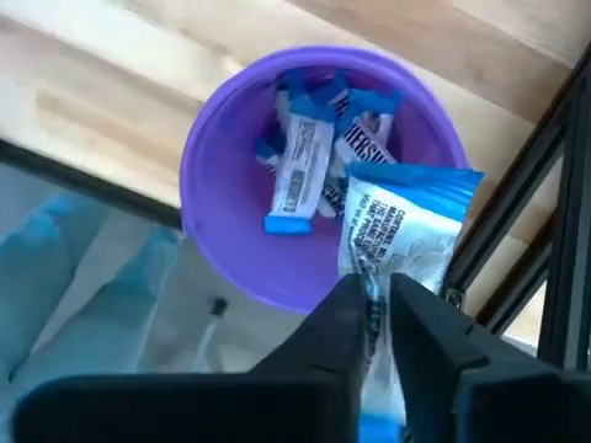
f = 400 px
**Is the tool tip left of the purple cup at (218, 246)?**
Nope

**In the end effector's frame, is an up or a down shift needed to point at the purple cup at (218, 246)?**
Down

